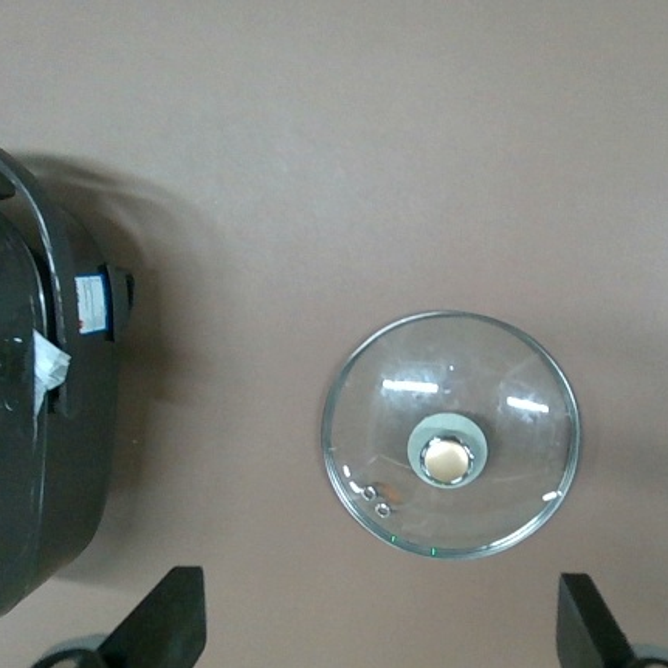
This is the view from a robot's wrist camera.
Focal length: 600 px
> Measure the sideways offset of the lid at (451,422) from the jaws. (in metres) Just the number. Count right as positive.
+0.037
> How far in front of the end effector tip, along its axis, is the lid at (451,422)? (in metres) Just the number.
0.367
